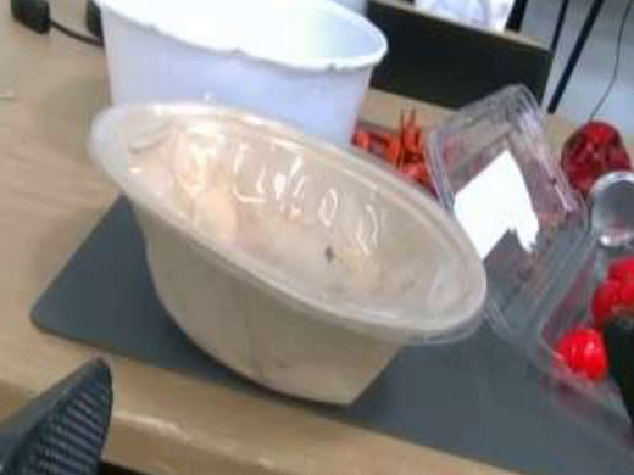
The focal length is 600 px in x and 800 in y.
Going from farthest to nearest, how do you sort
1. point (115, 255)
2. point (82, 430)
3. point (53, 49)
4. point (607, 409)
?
point (53, 49) > point (115, 255) > point (607, 409) > point (82, 430)

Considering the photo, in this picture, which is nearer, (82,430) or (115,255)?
(82,430)

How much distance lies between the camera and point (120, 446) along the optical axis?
0.816 ft

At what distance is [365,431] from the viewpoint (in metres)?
0.271

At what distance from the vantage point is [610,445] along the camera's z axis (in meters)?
0.298

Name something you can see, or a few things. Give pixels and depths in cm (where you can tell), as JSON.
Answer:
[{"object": "lidded beige bowl", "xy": [281, 239], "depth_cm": 33.3}, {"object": "white bowl", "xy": [231, 43]}]

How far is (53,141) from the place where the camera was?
0.431m

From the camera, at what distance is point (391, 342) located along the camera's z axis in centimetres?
22.5

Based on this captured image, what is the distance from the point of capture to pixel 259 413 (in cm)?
26.6

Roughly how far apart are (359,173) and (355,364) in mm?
107

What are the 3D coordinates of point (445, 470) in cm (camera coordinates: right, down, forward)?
(5.8, 8.0, 26.3)

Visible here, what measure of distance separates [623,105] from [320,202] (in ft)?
9.353

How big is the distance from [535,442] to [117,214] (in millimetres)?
260

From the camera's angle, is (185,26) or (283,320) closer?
(283,320)

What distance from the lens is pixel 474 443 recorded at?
0.280 metres

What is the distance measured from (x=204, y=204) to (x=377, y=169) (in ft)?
0.320

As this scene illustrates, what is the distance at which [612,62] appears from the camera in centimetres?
272.2

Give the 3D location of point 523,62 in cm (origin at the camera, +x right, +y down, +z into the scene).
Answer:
(24.0, -15.0, 70.7)
